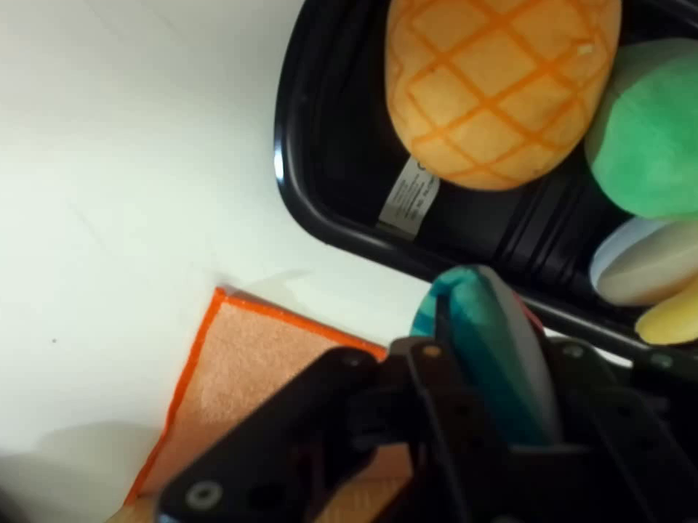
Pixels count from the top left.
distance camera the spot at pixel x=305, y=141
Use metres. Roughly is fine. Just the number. 0.22
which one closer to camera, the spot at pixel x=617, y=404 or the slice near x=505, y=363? spot at pixel x=617, y=404
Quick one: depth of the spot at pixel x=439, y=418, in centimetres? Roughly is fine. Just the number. 9
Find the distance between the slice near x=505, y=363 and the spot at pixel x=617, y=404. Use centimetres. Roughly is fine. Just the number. 3
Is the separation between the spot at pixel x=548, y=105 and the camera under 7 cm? No.
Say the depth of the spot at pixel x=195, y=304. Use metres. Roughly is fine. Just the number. 0.27
